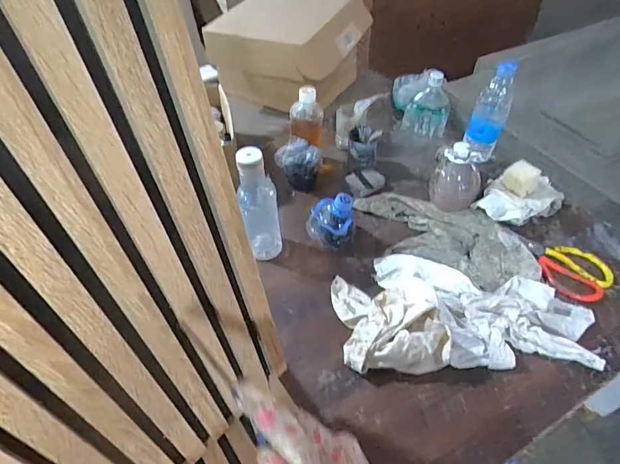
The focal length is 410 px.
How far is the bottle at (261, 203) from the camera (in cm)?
67.8
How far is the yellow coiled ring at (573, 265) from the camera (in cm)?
69.6
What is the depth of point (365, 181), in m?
0.832
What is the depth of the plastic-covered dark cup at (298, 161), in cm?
84.4
